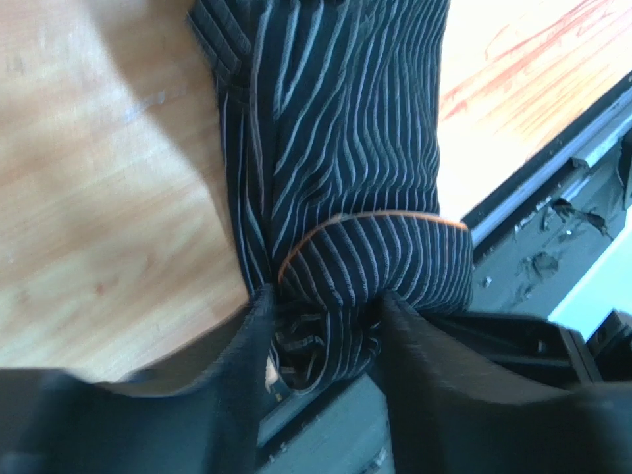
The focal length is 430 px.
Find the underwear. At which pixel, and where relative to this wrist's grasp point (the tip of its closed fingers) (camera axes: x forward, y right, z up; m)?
[346,148], offset (-0.014, 0.006, 0.048)

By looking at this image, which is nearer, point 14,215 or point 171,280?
point 14,215

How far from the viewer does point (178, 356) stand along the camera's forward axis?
3.42 inches

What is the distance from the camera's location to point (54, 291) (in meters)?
0.116

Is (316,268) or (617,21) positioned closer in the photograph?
(316,268)

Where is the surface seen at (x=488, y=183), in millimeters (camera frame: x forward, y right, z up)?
(227, 93, 29)

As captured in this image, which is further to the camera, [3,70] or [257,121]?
[257,121]

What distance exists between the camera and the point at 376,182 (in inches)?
5.67

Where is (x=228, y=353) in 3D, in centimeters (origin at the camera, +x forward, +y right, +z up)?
(8.8, -1.8, -2.4)

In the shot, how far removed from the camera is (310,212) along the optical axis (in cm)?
13.6

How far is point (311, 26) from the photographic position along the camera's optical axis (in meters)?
0.116

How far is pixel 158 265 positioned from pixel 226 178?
0.034 meters

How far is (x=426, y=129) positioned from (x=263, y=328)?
94 millimetres

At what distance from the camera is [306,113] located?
0.125 m

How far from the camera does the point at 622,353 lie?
0.486 feet

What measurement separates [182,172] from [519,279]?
23.9 centimetres

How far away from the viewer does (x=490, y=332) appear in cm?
17.2
